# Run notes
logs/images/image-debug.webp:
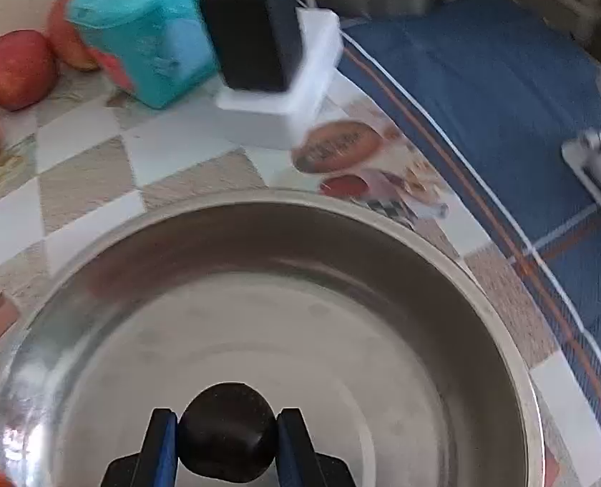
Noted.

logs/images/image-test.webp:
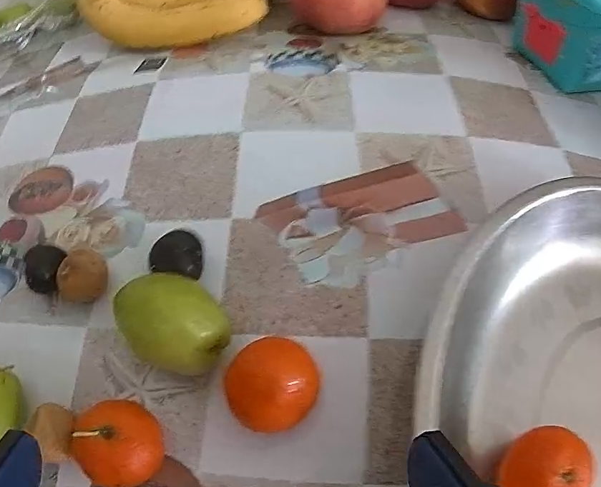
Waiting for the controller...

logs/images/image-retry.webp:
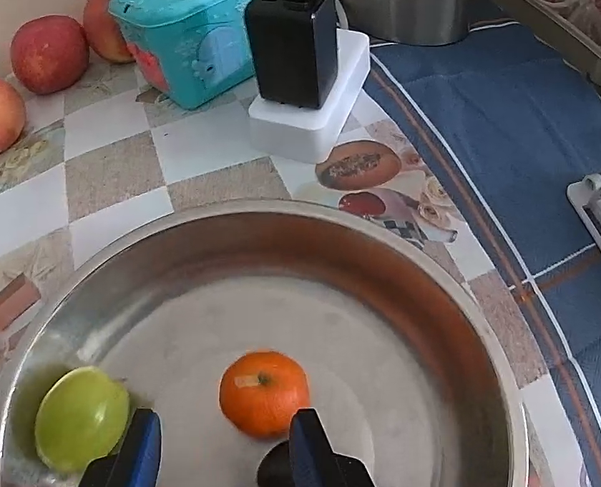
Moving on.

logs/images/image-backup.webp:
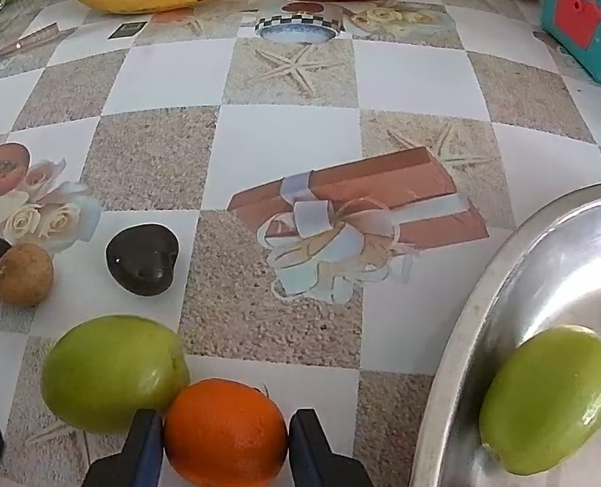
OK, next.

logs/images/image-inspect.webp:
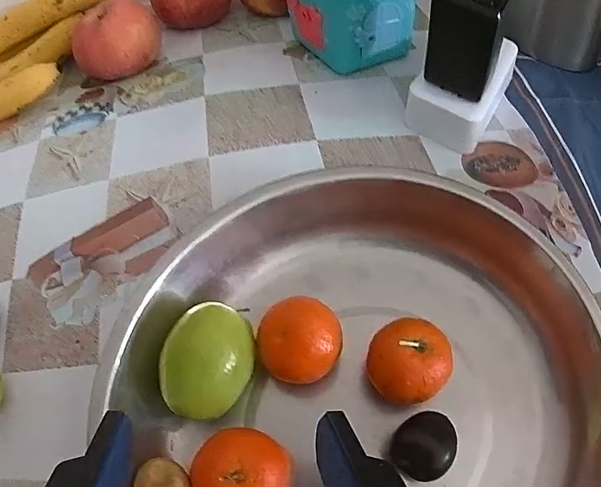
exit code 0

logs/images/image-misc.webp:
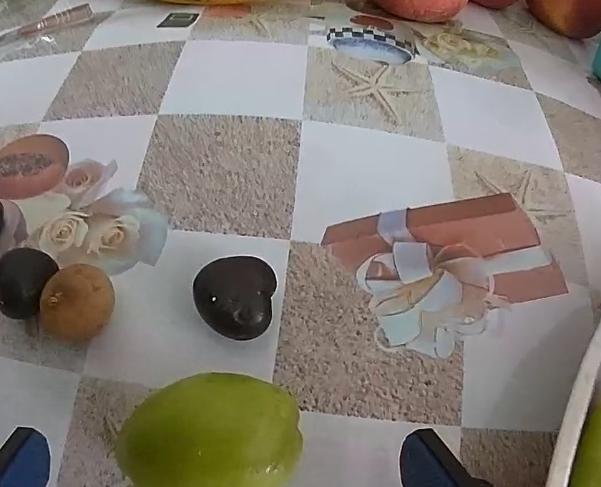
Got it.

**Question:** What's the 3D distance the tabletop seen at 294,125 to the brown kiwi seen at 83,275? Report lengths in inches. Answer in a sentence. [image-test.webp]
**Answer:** Measured point to point, the tabletop seen at 294,125 and the brown kiwi seen at 83,275 are 5.7 inches apart.

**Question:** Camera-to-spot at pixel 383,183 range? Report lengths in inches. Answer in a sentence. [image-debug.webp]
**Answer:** From the look of it, the spot at pixel 383,183 is 9.1 inches from the camera.

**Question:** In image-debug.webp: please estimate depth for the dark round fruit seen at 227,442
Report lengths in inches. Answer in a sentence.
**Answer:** The distance from the camera to the dark round fruit seen at 227,442 is 4.2 inches.

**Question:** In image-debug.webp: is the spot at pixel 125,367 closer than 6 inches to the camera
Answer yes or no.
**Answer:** no

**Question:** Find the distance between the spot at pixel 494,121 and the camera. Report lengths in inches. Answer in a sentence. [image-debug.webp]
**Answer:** The distance between the lens and the spot at pixel 494,121 is 9.8 inches.

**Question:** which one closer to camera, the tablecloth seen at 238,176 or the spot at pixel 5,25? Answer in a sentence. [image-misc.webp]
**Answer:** Between the tablecloth seen at 238,176 and the spot at pixel 5,25, the lens is nearest to the tablecloth seen at 238,176.

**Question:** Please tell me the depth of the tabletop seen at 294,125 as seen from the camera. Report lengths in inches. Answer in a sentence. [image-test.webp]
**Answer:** The camera depth at the tabletop seen at 294,125 is 9.9 inches.

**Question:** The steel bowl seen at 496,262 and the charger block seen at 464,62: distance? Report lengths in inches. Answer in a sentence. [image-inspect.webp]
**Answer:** As the crow flies, the steel bowl seen at 496,262 to the charger block seen at 464,62 is 4.4 inches.

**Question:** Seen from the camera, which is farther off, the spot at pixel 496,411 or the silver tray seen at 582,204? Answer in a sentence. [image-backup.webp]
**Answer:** Measured from the camera, the farther of the spot at pixel 496,411 and the silver tray seen at 582,204 is the silver tray seen at 582,204.

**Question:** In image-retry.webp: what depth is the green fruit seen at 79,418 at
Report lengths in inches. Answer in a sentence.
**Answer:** From the lens, the green fruit seen at 79,418 is about 6.1 inches away.

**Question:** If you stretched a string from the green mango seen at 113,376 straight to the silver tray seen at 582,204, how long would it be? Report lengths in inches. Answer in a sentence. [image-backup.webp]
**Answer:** The distance of the green mango seen at 113,376 from the silver tray seen at 582,204 is about 6.6 inches.

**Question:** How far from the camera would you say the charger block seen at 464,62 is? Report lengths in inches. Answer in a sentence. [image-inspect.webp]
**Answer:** Along the camera's viewing axis, the charger block seen at 464,62 is 8.7 inches out.

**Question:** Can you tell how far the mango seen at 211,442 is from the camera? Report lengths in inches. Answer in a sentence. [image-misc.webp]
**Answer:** The camera sees the mango seen at 211,442 at a depth of 3.8 inches.

